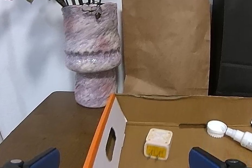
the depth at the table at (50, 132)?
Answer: 40.6 cm from the camera.
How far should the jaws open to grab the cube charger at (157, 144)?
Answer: Approximately 4.1 cm.
